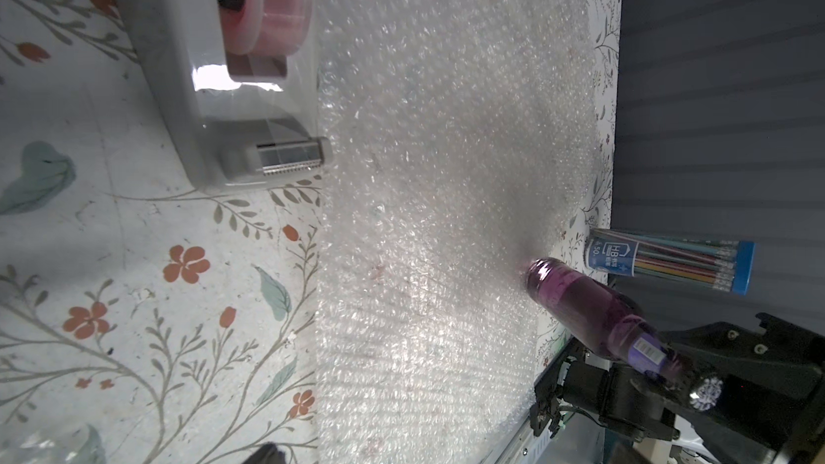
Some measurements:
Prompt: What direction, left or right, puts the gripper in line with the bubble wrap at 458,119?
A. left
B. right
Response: B. right

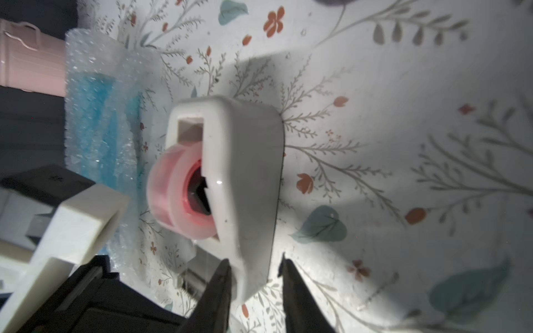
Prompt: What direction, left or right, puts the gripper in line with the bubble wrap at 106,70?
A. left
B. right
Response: A. left

